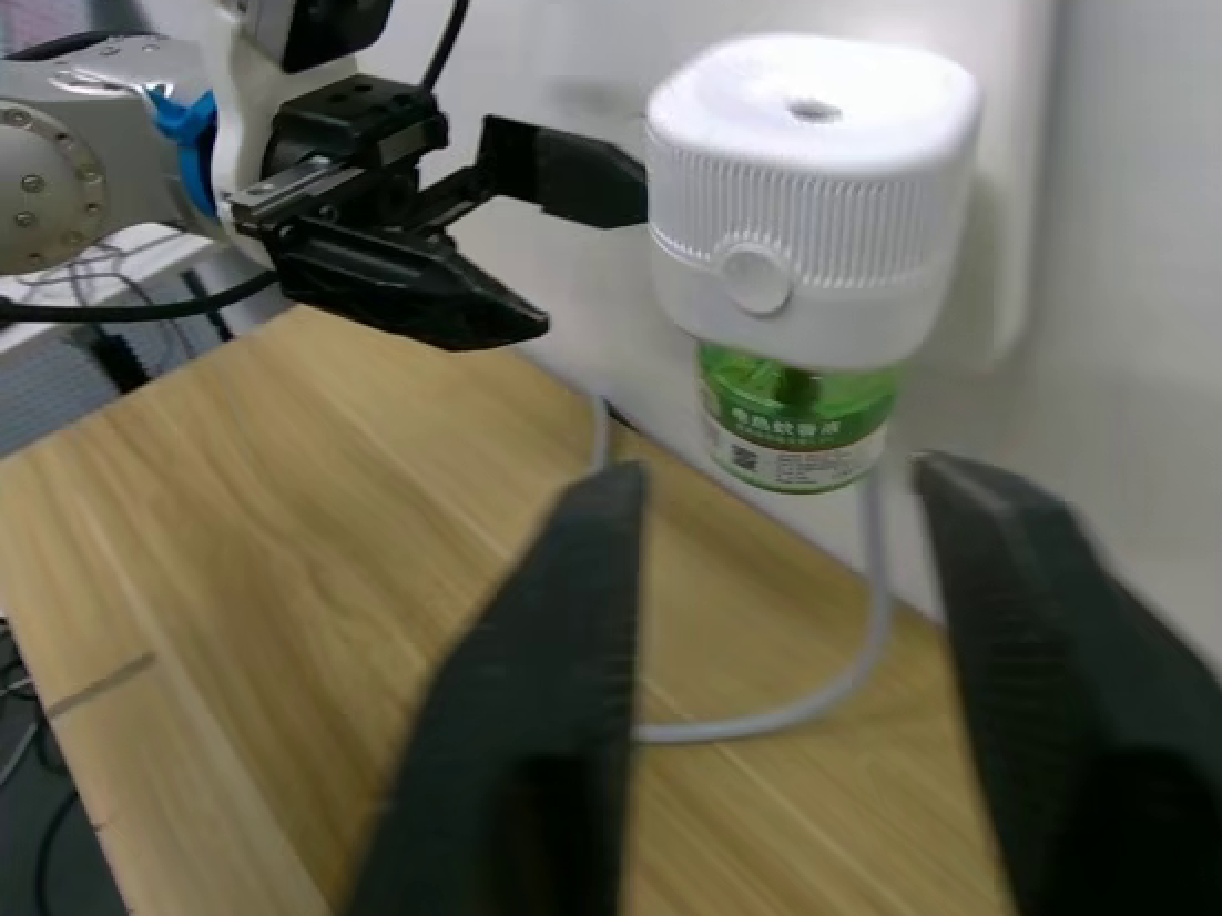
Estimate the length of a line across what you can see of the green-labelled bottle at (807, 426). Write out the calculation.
Real size ≈ 4.6 cm
Endpoints: (704, 413), (884, 437)
Size in the image = √((884 - 704)² + (437 - 413)²) = 182 px
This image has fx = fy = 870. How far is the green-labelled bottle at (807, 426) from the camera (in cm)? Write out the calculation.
Depth = focal length × real size / size in the image = 870 × 4.6 / 182 = 22.0 cm
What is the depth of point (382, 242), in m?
0.226
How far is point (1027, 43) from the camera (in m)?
0.177
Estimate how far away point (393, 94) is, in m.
0.258
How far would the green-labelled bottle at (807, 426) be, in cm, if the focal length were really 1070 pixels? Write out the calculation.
Depth = focal length × real size / size in the image = 1070 × 4.6 / 182 = 27.0 cm
